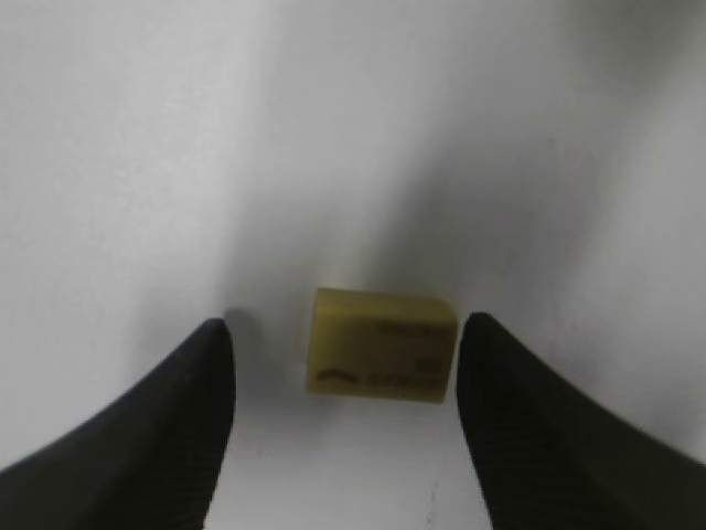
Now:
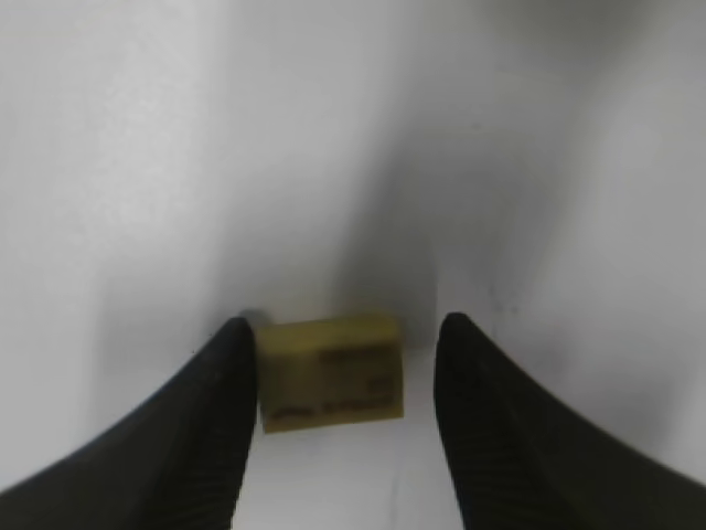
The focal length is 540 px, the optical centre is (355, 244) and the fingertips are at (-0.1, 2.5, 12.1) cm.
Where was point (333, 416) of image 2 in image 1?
[378, 389]
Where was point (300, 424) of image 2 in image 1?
[346, 389]
